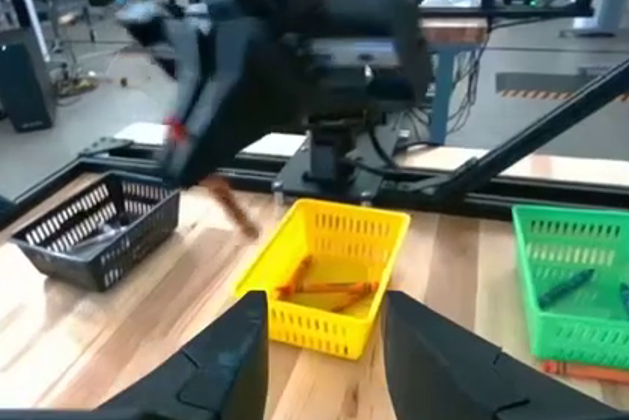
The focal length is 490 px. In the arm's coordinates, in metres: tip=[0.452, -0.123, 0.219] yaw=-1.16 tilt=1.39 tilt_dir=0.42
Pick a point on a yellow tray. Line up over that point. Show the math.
Yellow tray: pixel (327, 330)
Going straight down, the gripper lands: below the image
Offset right in the image ≈ 0.010 m
Offset up in the image ≈ 0.196 m
Image right, in the arm's axes = (cos(yaw), sin(yaw)) = (cos(-1.16), sin(-1.16)) = (0.399, -0.917)
Image up, in the arm's axes = (-sin(yaw), cos(yaw)) = (0.917, 0.399)
Move = offset right × image right + offset up × image up = 0.010 × (0.399, -0.917) + 0.196 × (0.917, 0.399) = (0.184, 0.069) m
New position = tip + move = (0.452, -0.123) + (0.184, 0.069) = (0.636, -0.054) m
Distance to move = √(0.184² + 0.069²) = 0.197 m
Already lined up (within 0.02 m)? 0.197 ≥ 0.02, so no
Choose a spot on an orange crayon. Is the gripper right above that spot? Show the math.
Orange crayon: pixel (598, 374)
Going straight down, the gripper lands: below the image
Offset right in the image ≈ 0.206 m
Offset up in the image ≈ 0.169 m
Image right, in the arm's axes = (cos(yaw), sin(yaw)) = (cos(-1.16), sin(-1.16)) = (0.399, -0.917)
Image up, in the arm's axes = (-sin(yaw), cos(yaw)) = (0.917, 0.399)
Move = offset right × image right + offset up × image up = 0.206 × (0.399, -0.917) + 0.169 × (0.917, 0.399) = (0.237, -0.121) m
New position = tip + move = (0.452, -0.123) + (0.237, -0.121) = (0.689, -0.244) m
Distance to move = √(0.237² + (-0.121)²) = 0.266 m
Lined up (within 0.02 m)? 0.266 ≥ 0.02, so no
